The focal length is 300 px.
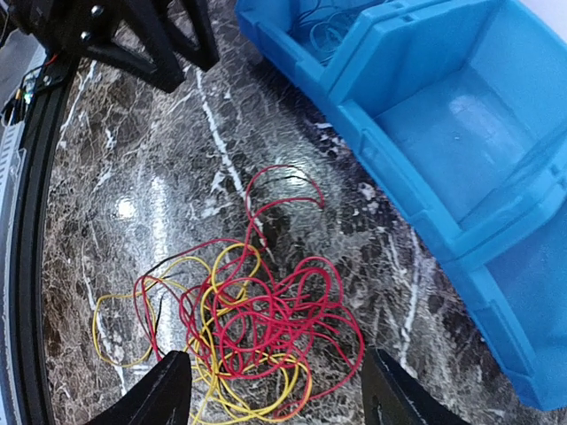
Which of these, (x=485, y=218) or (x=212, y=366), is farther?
(x=212, y=366)

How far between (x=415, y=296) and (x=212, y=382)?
0.17 metres

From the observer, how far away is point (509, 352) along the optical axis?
6.29 inches

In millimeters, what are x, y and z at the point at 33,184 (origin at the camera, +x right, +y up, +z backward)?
(-287, 34, -280)

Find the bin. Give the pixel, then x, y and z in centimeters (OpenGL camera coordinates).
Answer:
[390, 169], at (8.2, 3.1, -20.4)

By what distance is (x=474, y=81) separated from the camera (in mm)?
281

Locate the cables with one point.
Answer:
(240, 328)

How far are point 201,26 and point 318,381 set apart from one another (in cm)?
26.0

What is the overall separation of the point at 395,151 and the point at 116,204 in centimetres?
24.7

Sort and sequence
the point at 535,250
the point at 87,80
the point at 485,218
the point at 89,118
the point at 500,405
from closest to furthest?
1. the point at 485,218
2. the point at 500,405
3. the point at 535,250
4. the point at 89,118
5. the point at 87,80

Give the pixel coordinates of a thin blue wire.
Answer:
(323, 27)

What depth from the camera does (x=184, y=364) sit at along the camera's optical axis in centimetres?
9.1

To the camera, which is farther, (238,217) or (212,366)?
(238,217)

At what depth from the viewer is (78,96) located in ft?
1.04

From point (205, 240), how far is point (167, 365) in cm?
17.0

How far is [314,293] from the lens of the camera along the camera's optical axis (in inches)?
8.99

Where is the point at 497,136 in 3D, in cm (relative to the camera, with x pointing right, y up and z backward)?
(23.7, 8.1, -25.7)

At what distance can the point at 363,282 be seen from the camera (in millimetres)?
228

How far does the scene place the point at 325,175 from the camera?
25.8 cm

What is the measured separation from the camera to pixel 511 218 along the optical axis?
13.9cm
